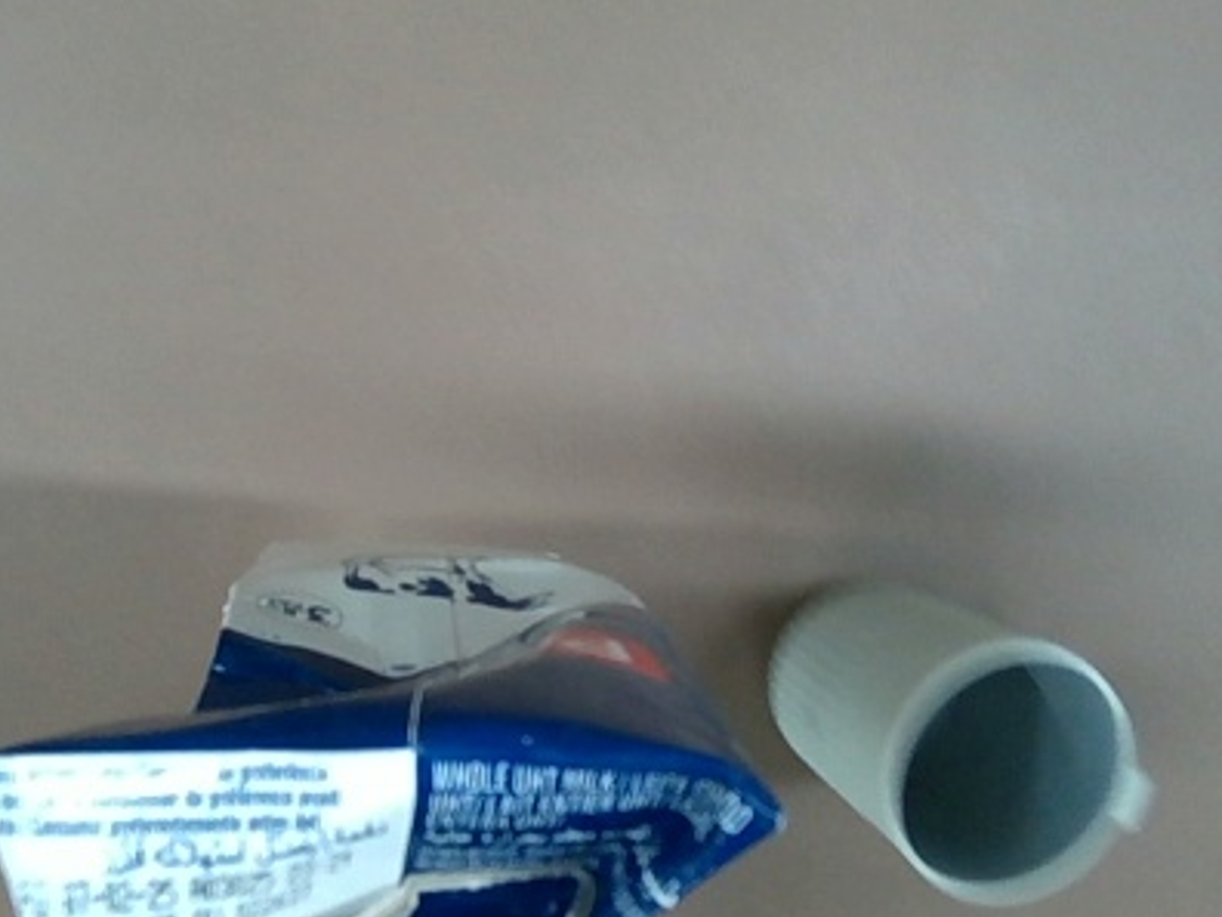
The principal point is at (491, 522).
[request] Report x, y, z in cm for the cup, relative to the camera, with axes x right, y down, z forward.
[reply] (17.4, 9.6, 39.6)
